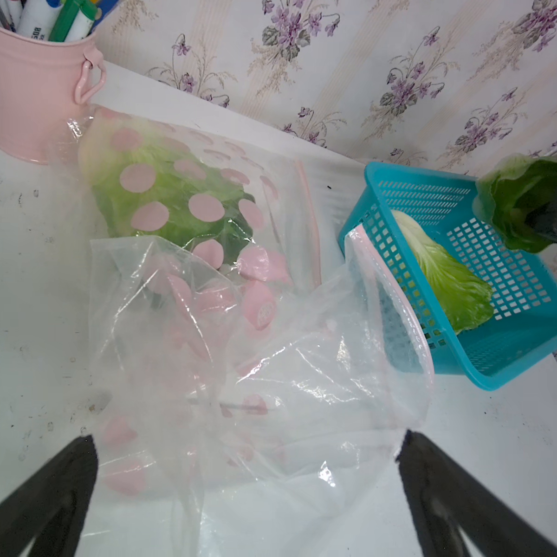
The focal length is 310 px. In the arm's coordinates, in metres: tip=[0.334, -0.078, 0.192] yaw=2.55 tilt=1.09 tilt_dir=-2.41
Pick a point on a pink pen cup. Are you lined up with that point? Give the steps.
Pink pen cup: at (27, 96)
Going straight down, the gripper lands at: (148, 471)
Offset right in the image ≈ -0.146 m
Offset up in the image ≈ 0.234 m
Image right, in the arm's axes = (cos(yaw), sin(yaw)) = (cos(2.55), sin(2.55)) = (-0.830, 0.558)
Image up, in the arm's axes = (-sin(yaw), cos(yaw)) = (-0.558, -0.830)
Move = offset right · image right + offset up · image up = -0.146 · (-0.830, 0.558) + 0.234 · (-0.558, -0.830) = (-0.009, -0.276) m
New position = tip + move = (0.334, -0.078) + (-0.009, -0.276) = (0.325, -0.354) m
Distance to move = √((-0.009)² + (-0.276)²) = 0.276 m
Lined up (within 0.02 m)? 0.276 ≥ 0.02, so no
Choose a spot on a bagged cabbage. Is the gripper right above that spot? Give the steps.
Bagged cabbage: at (166, 193)
Going straight down, the gripper lands at: (148, 471)
Offset right in the image ≈ -0.031 m (measured in the arm's xy plane; from this camera angle, the point appears right of the landing spot)
Offset up in the image ≈ 0.156 m
Image right, in the arm's axes = (cos(yaw), sin(yaw)) = (cos(2.55), sin(2.55)) = (-0.830, 0.558)
Image up, in the arm's axes = (-sin(yaw), cos(yaw)) = (-0.558, -0.830)
Move = offset right · image right + offset up · image up = -0.031 · (-0.830, 0.558) + 0.156 · (-0.558, -0.830) = (-0.061, -0.147) m
New position = tip + move = (0.334, -0.078) + (-0.061, -0.147) = (0.273, -0.225) m
Distance to move = √((-0.061)² + (-0.147)²) = 0.159 m
Lined up (within 0.02 m)? 0.159 ≥ 0.02, so no
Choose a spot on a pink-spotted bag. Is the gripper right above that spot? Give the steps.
Pink-spotted bag: at (273, 158)
Going straight down, the gripper lands at: (148, 471)
Offset right in the image ≈ 0.119 m
Offset up in the image ≈ 0.382 m
Image right, in the arm's axes = (cos(yaw), sin(yaw)) = (cos(2.55), sin(2.55)) = (-0.830, 0.558)
Image up, in the arm's axes = (-sin(yaw), cos(yaw)) = (-0.558, -0.830)
Move = offset right · image right + offset up · image up = 0.119 · (-0.830, 0.558) + 0.382 · (-0.558, -0.830) = (-0.312, -0.251) m
New position = tip + move = (0.334, -0.078) + (-0.312, -0.251) = (0.022, -0.329) m
Distance to move = √((-0.312)² + (-0.251)²) = 0.400 m
Lined up (within 0.02 m)? 0.400 ≥ 0.02, so no
